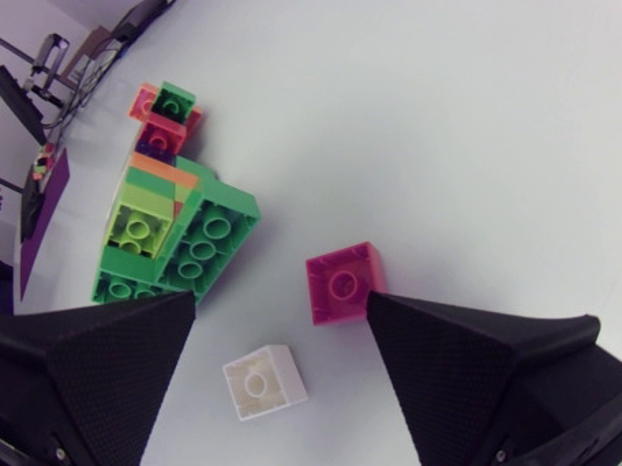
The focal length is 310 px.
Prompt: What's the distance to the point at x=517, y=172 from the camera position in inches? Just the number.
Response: 5.0

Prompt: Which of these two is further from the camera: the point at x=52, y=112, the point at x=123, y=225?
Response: point at x=52, y=112

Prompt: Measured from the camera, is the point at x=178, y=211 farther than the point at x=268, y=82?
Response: no

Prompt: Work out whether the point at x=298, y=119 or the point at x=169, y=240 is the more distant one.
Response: point at x=298, y=119

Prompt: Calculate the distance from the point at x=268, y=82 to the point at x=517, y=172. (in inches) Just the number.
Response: 8.0

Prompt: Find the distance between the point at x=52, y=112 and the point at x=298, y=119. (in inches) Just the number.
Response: 94.4

